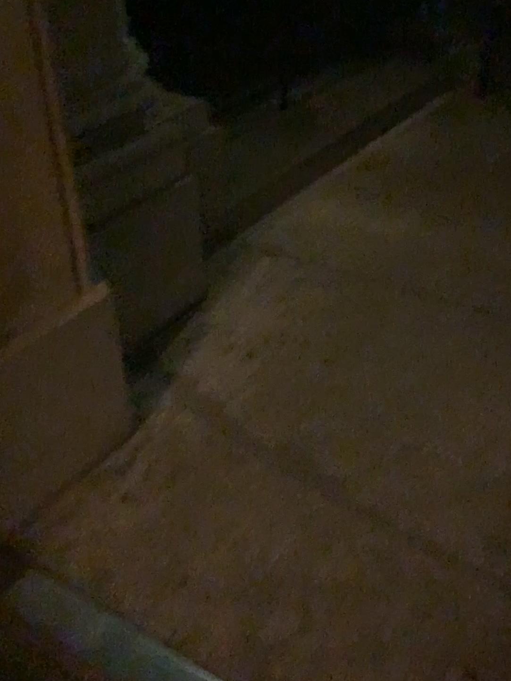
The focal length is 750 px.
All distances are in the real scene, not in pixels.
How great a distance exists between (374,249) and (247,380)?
99 centimetres

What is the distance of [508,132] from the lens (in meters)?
4.23

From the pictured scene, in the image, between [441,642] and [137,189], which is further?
[137,189]

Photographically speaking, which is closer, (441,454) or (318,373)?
(441,454)

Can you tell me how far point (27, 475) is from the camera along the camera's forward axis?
183 centimetres

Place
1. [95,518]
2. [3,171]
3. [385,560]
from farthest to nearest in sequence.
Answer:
[95,518]
[385,560]
[3,171]

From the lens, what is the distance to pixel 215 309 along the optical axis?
2.70 m

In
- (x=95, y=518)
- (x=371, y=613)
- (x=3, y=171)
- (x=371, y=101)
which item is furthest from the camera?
(x=371, y=101)

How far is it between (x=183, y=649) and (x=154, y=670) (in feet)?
0.26

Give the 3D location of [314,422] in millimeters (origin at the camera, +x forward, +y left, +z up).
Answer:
(2192, -172, -239)

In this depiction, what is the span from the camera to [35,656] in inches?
61.5

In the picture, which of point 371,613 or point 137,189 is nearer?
point 371,613

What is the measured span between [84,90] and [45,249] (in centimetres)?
63

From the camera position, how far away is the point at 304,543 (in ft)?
5.95

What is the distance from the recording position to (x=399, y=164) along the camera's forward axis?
385 cm

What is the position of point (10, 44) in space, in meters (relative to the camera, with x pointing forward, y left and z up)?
(1.47, 0.48, 0.58)

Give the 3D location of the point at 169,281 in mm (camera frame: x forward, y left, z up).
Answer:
(2556, 292, 201)

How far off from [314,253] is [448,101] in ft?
7.41

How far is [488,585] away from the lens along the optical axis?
66.5 inches

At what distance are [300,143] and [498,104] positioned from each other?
65.2 inches

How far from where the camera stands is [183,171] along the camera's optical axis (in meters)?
2.59

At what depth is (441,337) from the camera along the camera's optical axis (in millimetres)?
2527

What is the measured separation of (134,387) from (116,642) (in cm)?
90
